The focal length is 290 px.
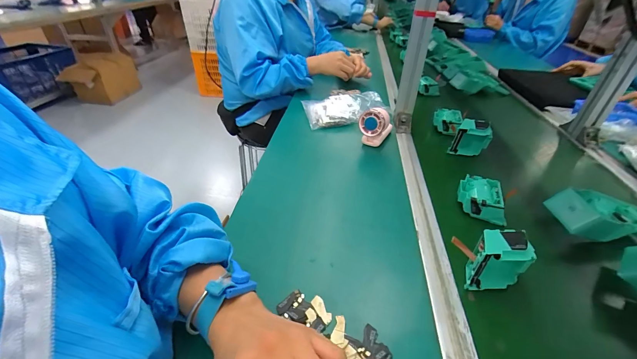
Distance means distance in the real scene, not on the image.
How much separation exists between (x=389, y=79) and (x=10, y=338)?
53.38 inches

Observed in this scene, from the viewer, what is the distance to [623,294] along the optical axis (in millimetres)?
389

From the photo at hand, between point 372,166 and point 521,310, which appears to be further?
point 372,166

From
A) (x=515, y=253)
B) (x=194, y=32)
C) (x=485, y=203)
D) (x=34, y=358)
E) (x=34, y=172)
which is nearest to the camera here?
(x=34, y=358)

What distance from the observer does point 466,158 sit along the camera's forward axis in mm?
662

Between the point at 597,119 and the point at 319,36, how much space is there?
0.917 m

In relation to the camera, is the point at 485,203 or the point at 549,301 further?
the point at 485,203

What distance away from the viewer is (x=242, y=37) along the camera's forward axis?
85.8 centimetres

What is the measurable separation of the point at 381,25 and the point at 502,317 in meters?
1.773

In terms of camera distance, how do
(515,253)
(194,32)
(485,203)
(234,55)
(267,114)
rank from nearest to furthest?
(515,253) < (485,203) < (234,55) < (267,114) < (194,32)

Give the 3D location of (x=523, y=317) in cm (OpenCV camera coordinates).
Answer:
(24.9, 16.7, 35.1)

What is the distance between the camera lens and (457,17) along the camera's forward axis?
7.452ft

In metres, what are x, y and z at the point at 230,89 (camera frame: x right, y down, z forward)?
(-0.324, -0.329, 1.059)

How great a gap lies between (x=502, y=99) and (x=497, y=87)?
52mm

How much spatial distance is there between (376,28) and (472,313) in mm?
1796

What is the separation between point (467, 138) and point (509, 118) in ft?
1.158

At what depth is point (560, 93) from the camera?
3.318 ft

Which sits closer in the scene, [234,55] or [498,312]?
[498,312]

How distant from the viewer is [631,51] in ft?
2.037

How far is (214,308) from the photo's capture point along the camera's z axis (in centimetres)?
25.1

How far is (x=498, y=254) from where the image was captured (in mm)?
341

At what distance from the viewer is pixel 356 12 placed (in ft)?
5.304

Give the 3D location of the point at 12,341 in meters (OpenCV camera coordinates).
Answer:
(-0.128, 0.068, 0.121)
